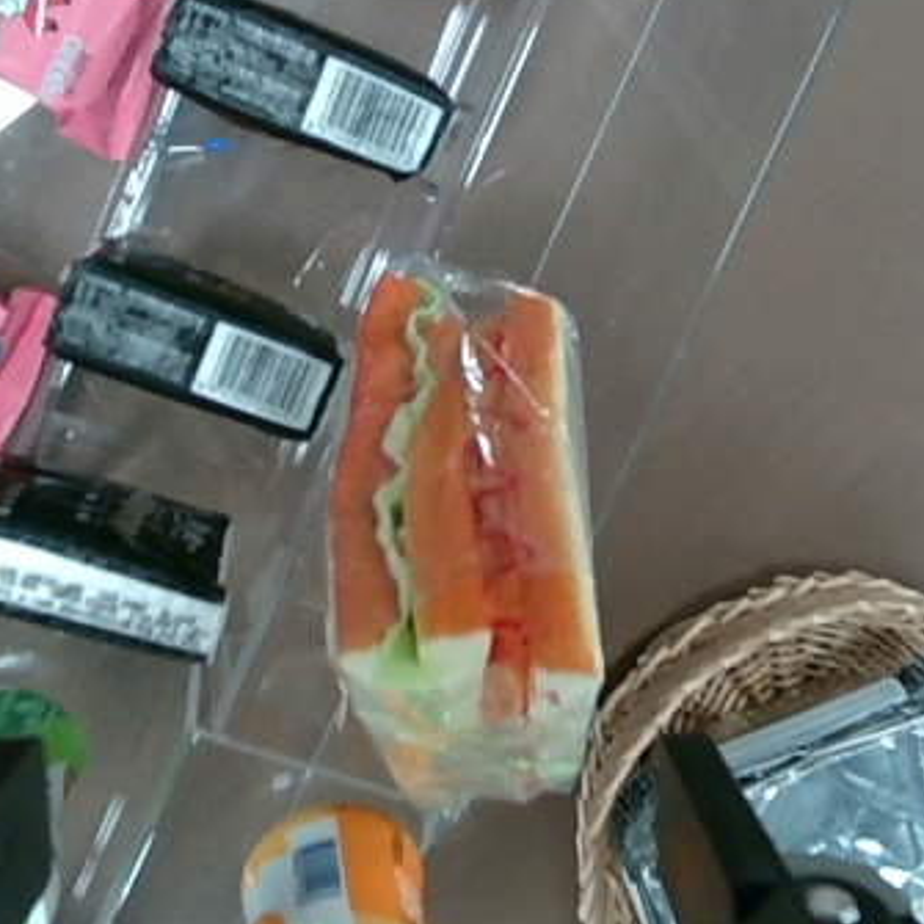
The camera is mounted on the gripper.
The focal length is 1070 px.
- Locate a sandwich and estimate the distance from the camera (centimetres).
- (x=464, y=522), 19.8 centimeters
